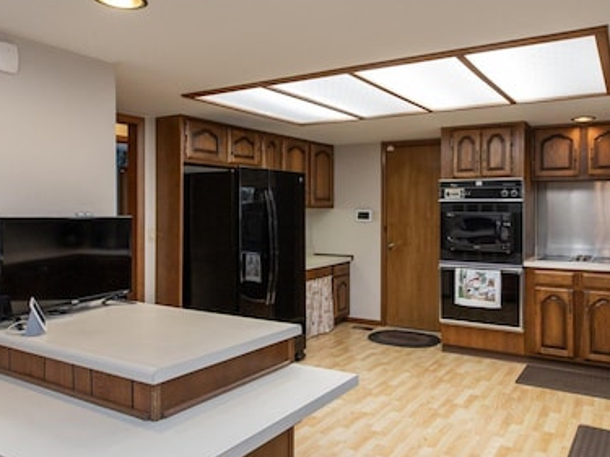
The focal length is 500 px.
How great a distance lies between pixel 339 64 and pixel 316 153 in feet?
9.55

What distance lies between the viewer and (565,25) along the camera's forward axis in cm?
187

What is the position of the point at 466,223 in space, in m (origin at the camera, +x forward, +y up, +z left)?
(4.31, 0.04, -1.46)

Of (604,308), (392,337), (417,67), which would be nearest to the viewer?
(417,67)

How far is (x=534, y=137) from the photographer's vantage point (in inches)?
167

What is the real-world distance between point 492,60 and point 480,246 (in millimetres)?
2192

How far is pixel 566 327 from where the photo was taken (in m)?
3.86

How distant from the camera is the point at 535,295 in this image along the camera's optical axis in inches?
158

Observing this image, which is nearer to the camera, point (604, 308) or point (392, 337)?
point (604, 308)

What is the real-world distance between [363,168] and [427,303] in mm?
1673

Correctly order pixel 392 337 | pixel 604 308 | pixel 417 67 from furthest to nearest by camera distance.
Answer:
pixel 392 337
pixel 604 308
pixel 417 67

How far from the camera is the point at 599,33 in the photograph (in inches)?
75.3

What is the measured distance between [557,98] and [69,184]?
2.89 meters

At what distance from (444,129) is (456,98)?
1.21m

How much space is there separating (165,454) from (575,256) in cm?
412

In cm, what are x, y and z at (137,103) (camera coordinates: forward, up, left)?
(364, 88, 114)

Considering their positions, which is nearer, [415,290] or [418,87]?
[418,87]

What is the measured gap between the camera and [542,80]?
8.81ft

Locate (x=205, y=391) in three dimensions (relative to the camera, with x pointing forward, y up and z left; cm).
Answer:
(169, -53, 31)

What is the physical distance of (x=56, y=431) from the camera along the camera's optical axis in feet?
5.03

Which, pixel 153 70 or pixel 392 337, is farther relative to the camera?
pixel 392 337

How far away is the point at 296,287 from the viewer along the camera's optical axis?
14.8 ft

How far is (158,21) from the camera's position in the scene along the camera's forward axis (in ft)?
6.86
